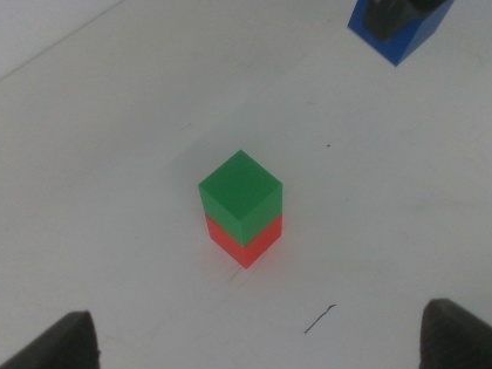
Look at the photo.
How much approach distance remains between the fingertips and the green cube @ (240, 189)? 30.5 cm
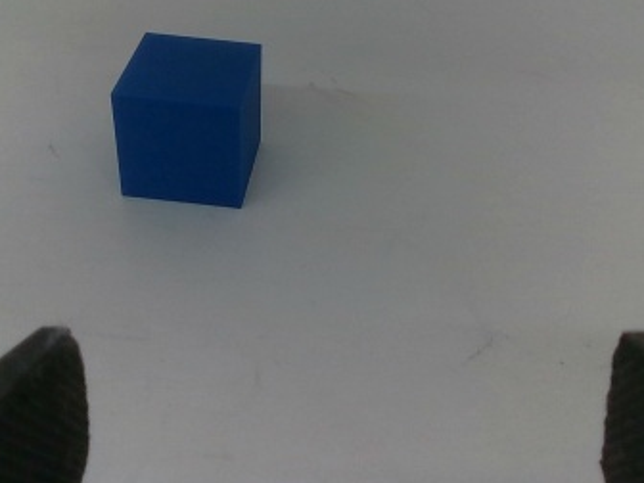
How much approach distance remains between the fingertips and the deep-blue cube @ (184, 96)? 22.6 cm
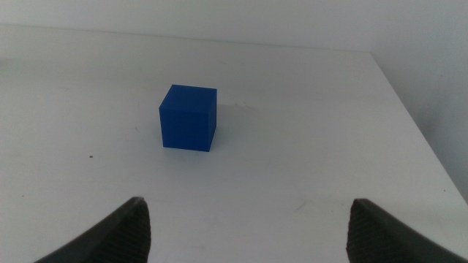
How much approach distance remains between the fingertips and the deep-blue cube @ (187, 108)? 22.7 cm
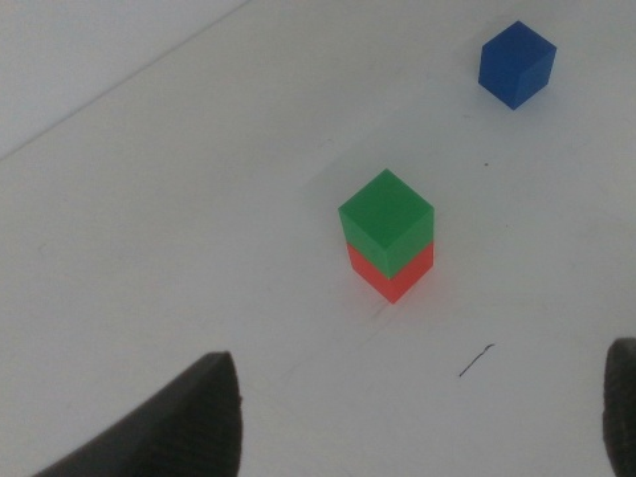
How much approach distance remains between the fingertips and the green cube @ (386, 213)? 30.5 cm
